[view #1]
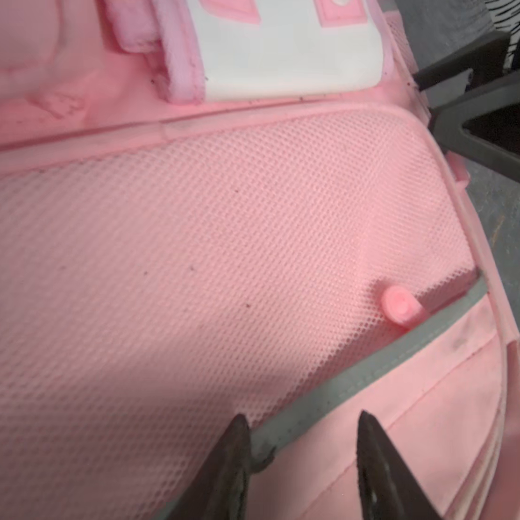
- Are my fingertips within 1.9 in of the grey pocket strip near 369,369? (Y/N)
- Y.
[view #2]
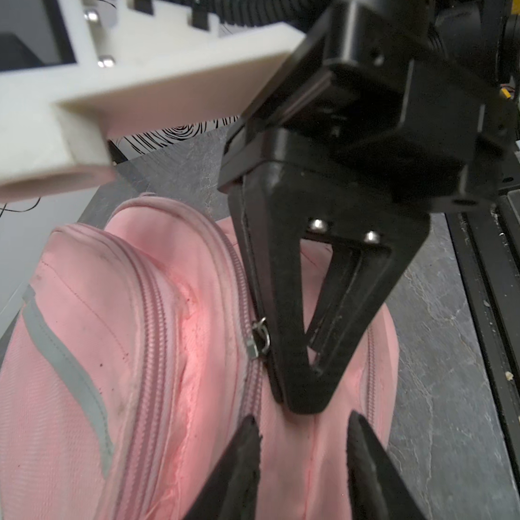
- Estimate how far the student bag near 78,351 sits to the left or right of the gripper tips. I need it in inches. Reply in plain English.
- Approximately 3.7 in to the left.
